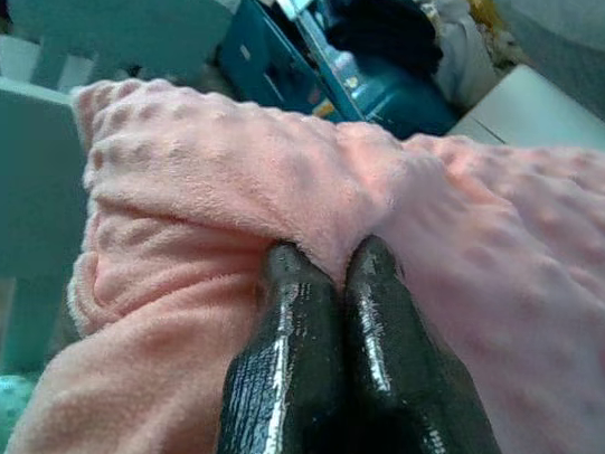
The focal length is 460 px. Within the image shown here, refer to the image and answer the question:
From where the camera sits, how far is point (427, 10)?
2.903 ft

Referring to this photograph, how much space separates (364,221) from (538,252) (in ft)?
0.243

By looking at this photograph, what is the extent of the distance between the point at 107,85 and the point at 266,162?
0.123 m

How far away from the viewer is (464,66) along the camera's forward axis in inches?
34.83

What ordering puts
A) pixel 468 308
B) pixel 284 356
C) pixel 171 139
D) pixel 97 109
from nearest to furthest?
pixel 284 356
pixel 468 308
pixel 171 139
pixel 97 109

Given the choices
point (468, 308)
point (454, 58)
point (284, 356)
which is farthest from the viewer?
point (454, 58)

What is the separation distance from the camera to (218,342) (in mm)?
95

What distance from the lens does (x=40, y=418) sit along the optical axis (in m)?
0.080

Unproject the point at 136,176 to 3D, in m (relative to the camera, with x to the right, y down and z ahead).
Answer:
(-0.050, -0.015, 0.134)

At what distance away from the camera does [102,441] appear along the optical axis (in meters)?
0.079

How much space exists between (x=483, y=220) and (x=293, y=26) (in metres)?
0.944

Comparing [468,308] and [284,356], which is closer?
[284,356]

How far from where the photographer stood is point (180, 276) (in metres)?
0.109

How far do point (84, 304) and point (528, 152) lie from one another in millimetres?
195

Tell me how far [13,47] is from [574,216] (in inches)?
41.90

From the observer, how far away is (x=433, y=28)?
85.6 centimetres

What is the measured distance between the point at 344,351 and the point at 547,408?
0.236 feet

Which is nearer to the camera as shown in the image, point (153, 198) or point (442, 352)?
point (442, 352)

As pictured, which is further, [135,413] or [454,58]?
[454,58]

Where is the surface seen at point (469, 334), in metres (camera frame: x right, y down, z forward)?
(0.042, 0.027, 0.113)

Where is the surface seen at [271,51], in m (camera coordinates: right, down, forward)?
(-0.071, -0.387, 0.998)

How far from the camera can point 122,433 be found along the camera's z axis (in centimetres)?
8.0

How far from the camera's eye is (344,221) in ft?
0.317
